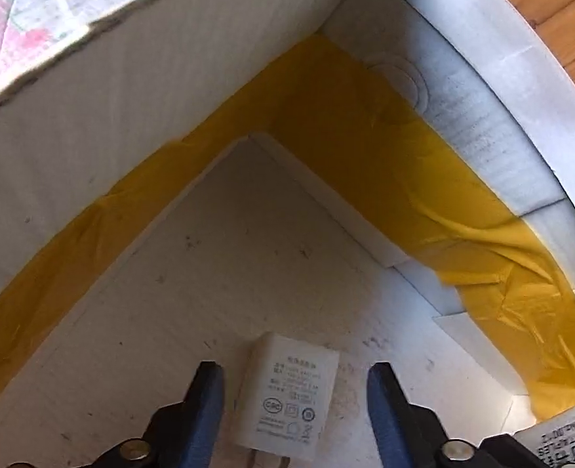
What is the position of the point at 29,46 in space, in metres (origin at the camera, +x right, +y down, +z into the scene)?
(-0.122, -0.092, 0.150)

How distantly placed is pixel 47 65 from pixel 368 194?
0.139 meters

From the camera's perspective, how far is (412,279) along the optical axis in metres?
0.184

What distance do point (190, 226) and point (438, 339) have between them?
13.2 cm

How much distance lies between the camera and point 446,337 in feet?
0.636

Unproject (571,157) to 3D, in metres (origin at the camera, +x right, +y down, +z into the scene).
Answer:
(0.079, -0.023, 0.092)

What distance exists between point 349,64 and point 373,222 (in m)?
0.073

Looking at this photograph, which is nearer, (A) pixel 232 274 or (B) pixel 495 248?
(B) pixel 495 248

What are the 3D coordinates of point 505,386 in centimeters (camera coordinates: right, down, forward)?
(12.8, 8.7, 20.1)

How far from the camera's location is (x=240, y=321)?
15.5cm

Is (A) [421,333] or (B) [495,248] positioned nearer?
(B) [495,248]

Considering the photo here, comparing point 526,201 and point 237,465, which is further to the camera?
point 237,465

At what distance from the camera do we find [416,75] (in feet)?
0.352

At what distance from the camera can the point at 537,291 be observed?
137mm

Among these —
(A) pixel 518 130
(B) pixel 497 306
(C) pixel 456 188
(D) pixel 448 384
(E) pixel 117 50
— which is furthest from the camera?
(D) pixel 448 384

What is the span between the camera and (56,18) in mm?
159

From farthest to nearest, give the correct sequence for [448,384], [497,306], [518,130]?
[448,384], [497,306], [518,130]

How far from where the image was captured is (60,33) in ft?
0.517

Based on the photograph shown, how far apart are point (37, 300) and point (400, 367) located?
0.516 feet

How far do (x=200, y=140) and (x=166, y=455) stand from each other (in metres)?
0.081

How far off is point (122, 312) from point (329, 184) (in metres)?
0.097

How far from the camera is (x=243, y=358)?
0.496 feet

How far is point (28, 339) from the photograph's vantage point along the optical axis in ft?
0.288
